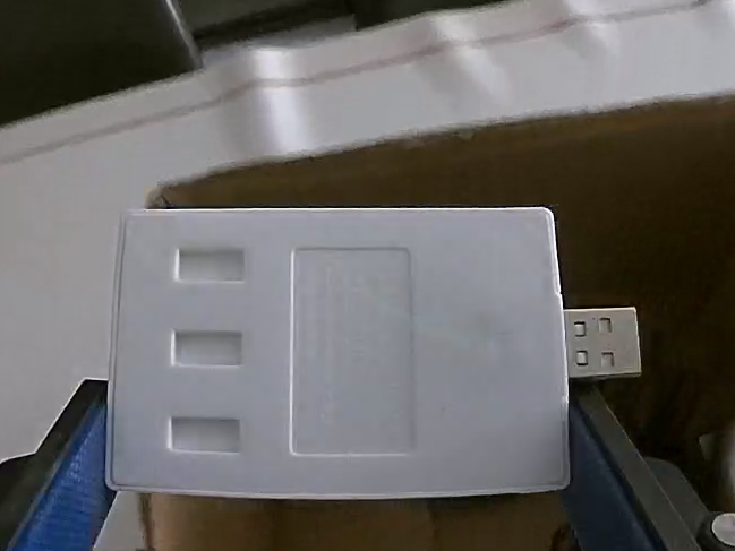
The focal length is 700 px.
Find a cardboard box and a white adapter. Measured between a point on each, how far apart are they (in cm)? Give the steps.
Cardboard box: at (685, 206), depth: about 24.6 cm
White adapter: at (289, 354), depth: about 10.7 cm
Offset across the image: about 14.5 cm
Depth offset = 24.6 - 10.7 = 13.9 cm
Total distance = sqrt(offset across the image^2 + depth offset^2) = sqrt(14.5^2 + 13.9^2) = 20.1 cm
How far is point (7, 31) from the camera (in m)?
0.46
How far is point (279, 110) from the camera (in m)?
0.43
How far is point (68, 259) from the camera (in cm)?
38.4
